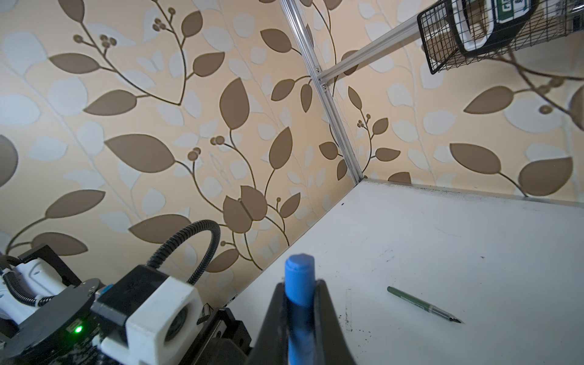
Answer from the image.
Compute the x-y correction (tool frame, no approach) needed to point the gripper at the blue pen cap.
About 0.2 cm right and 1.8 cm up.
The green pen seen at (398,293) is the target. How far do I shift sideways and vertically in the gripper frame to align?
Move 19.9 cm right and 28.6 cm down.
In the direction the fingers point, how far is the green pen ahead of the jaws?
Close to 20.0 cm.
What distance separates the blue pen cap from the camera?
That's 8.0 cm.
